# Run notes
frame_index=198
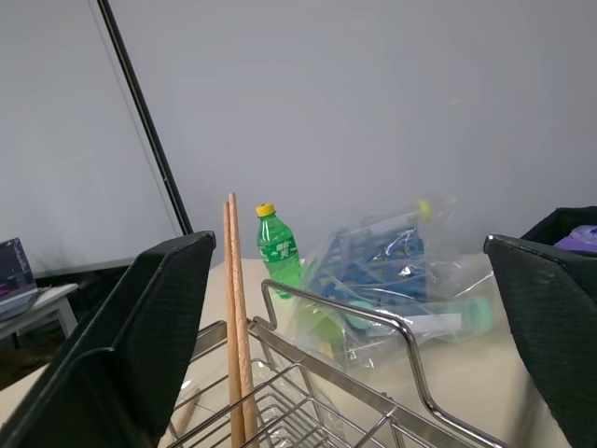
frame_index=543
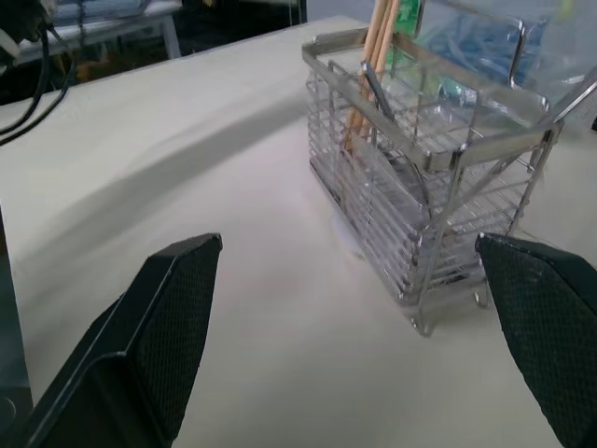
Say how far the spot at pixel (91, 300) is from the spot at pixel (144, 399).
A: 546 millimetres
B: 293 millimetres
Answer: B: 293 millimetres
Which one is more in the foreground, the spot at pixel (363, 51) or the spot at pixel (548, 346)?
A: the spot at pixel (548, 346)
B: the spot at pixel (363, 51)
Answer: A: the spot at pixel (548, 346)
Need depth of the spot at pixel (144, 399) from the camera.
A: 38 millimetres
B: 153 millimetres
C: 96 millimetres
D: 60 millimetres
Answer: D: 60 millimetres
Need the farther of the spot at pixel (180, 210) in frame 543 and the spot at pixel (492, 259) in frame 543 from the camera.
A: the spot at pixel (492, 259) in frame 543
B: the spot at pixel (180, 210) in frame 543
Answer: B: the spot at pixel (180, 210) in frame 543
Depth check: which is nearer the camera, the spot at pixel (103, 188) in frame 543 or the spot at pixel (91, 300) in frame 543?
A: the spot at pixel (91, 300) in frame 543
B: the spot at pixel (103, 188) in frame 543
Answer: A: the spot at pixel (91, 300) in frame 543
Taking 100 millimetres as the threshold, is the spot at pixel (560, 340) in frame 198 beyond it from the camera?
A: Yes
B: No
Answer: B: No
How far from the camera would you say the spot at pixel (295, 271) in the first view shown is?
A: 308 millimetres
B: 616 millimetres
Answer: B: 616 millimetres
